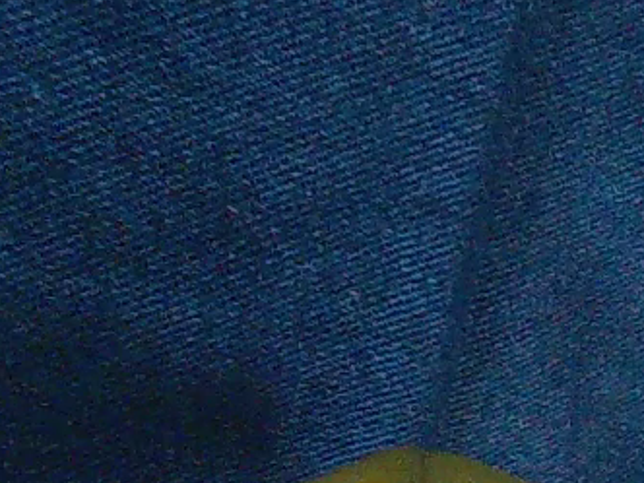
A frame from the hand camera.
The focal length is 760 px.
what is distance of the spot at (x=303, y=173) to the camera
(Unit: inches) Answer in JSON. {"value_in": 4.0}
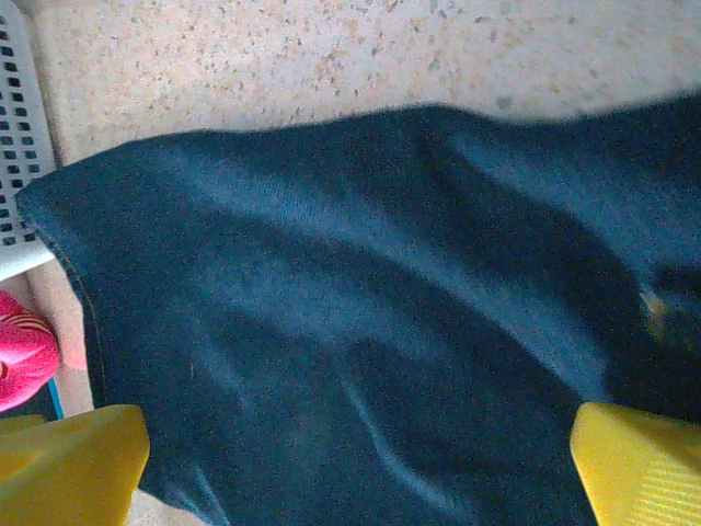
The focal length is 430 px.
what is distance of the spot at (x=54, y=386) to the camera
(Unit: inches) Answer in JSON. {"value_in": 22.5}
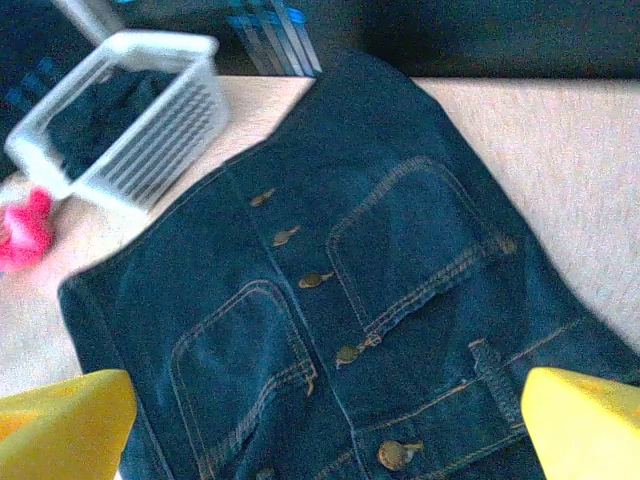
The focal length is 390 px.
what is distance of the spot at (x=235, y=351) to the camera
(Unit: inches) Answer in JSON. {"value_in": 13.6}
